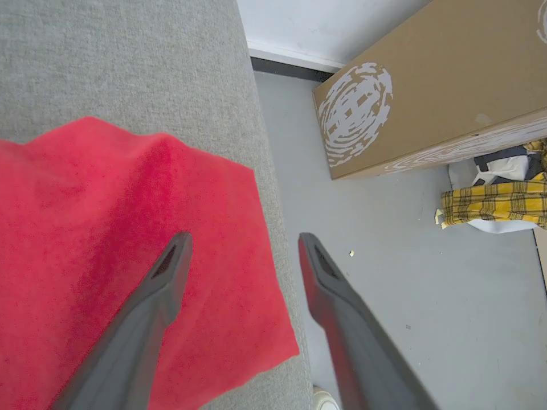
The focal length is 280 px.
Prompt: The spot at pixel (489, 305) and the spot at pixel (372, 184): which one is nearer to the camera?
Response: It looks like the spot at pixel (372, 184) is nearer.

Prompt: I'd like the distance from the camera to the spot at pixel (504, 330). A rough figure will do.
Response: It's about 1066 millimetres away.

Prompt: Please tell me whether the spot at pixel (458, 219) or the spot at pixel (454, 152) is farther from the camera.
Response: The spot at pixel (458, 219) is further.

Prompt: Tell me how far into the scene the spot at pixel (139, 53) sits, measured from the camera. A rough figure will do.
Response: The spot at pixel (139, 53) sits about 150 millimetres away.

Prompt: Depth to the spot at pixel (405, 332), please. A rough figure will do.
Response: Close to 784 millimetres.

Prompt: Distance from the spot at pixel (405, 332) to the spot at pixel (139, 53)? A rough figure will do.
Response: I get 877 millimetres.

